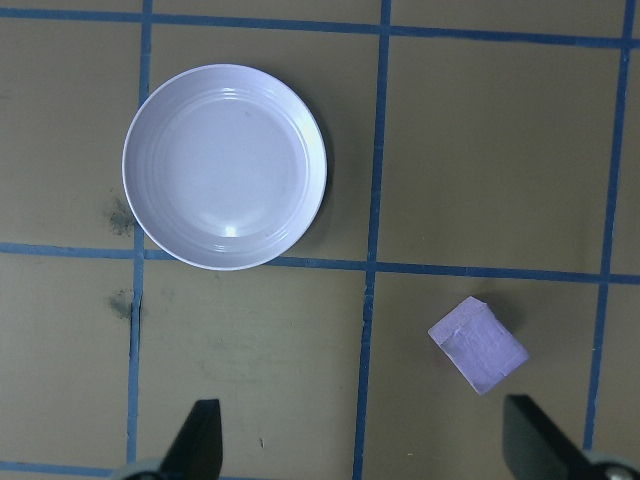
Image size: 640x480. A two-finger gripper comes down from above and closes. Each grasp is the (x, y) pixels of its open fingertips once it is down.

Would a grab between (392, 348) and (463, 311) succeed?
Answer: No

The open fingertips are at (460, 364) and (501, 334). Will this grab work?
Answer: No

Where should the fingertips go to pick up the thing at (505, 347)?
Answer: [[442, 367], [505, 315]]

